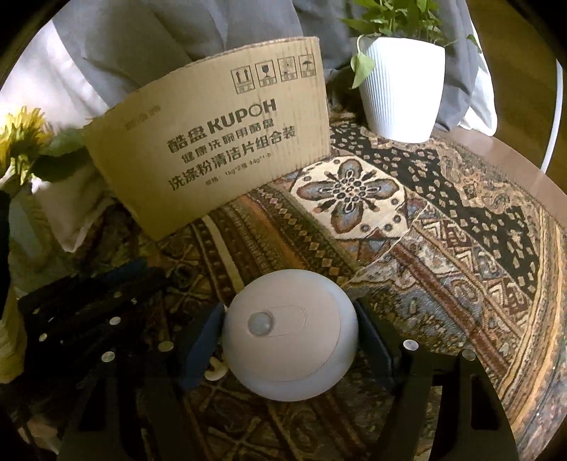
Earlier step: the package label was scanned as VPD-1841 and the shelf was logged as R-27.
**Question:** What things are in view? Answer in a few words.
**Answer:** Cardboard box, round white object, potted plant, yellow flower, patterned cloth, black gripper

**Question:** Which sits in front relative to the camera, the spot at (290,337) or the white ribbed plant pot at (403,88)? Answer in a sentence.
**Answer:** Comparing how far the spot at (290,337) and the white ribbed plant pot at (403,88) are from the camera, the nearer is the spot at (290,337).

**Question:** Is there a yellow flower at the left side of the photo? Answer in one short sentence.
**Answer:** Yes, there is a yellow flower at the left side.

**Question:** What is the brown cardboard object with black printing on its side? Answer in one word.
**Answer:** Box

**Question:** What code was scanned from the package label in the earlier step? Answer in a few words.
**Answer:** VPD-1841

